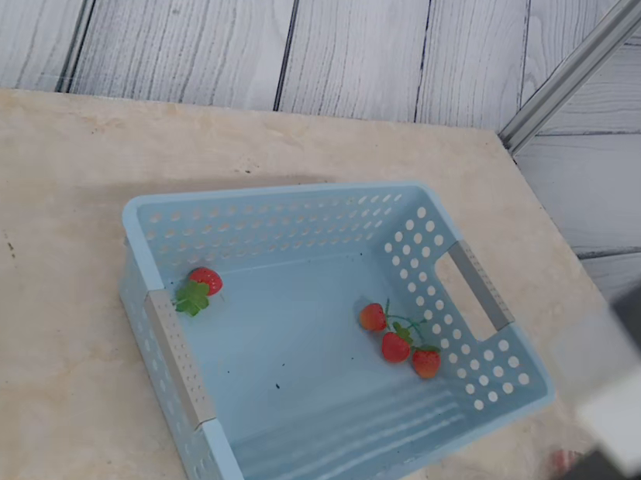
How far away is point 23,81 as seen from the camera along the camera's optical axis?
43.8 cm

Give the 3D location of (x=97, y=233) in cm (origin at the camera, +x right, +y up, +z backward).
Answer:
(-17.2, 0.5, -38.5)

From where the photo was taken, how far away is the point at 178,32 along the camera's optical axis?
19.31 inches

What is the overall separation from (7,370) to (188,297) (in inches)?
5.21

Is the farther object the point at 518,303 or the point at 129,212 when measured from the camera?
the point at 518,303

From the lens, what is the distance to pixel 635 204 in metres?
0.772

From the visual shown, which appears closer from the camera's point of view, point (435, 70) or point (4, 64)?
point (4, 64)

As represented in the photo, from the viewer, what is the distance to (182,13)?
48.2 cm

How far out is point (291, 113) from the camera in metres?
0.631

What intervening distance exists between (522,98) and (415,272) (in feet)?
1.494

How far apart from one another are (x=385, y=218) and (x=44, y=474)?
349 millimetres

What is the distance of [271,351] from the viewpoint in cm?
40.1

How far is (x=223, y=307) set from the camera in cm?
40.2

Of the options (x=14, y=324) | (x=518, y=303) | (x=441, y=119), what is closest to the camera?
(x=14, y=324)

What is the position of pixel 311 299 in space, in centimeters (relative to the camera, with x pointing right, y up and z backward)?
(-1.0, -5.0, -45.6)

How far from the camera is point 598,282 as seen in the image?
30.88 inches

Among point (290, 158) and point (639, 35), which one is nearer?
point (290, 158)

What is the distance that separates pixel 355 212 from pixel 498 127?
18.57 inches

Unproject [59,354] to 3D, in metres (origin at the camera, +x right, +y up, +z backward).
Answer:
(-0.172, -0.069, -0.313)

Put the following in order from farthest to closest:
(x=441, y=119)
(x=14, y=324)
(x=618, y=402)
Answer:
1. (x=441, y=119)
2. (x=14, y=324)
3. (x=618, y=402)

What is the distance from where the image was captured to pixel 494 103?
0.824 m

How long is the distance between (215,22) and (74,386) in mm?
341

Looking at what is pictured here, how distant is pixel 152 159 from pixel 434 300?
27.4 cm
